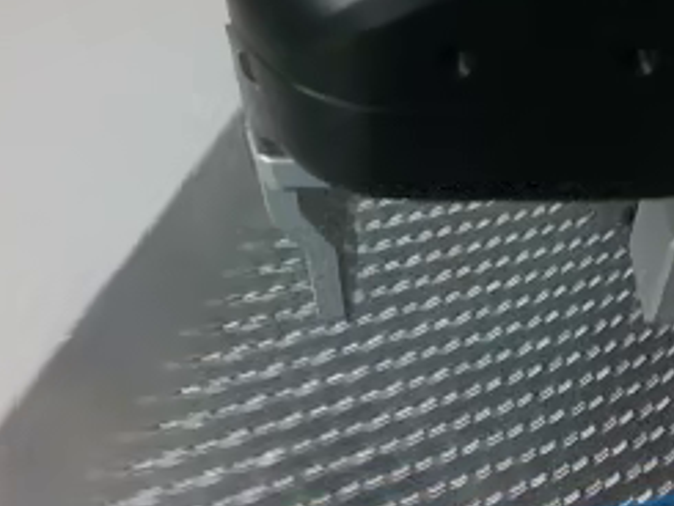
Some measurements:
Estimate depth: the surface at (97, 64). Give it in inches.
Roughly 20.0 in from the viewpoint.
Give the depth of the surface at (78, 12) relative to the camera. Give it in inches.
Estimated at 20.7 in.
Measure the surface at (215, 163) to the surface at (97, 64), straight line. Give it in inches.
roughly 3.6 in
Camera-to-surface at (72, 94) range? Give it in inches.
Looks like 19.4 in.
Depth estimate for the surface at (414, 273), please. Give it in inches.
The depth is 18.8 in.
